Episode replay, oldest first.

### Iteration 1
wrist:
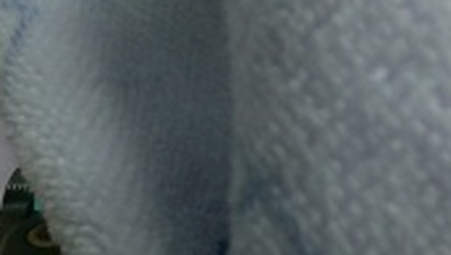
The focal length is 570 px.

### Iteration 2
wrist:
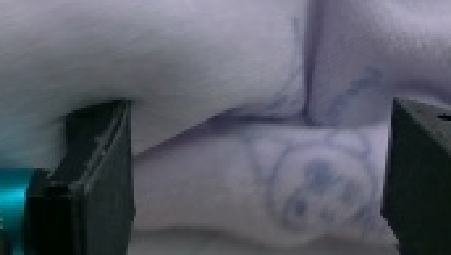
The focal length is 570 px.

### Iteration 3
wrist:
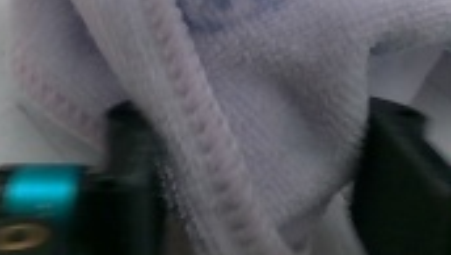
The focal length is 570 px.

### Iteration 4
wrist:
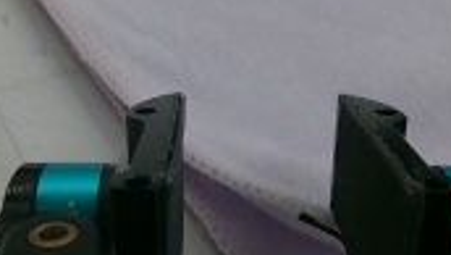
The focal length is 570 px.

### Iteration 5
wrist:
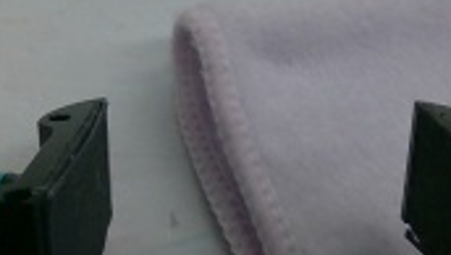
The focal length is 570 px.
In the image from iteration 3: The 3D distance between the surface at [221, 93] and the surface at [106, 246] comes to 1 in.
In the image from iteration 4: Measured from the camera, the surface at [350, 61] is 7 in away.
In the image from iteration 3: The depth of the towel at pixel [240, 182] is 3 in.
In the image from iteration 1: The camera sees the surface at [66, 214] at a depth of 3 in.
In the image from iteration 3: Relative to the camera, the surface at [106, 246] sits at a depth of 3 in.
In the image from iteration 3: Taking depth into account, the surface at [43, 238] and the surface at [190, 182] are 1 in apart.
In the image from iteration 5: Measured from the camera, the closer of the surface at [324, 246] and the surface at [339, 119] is the surface at [324, 246].
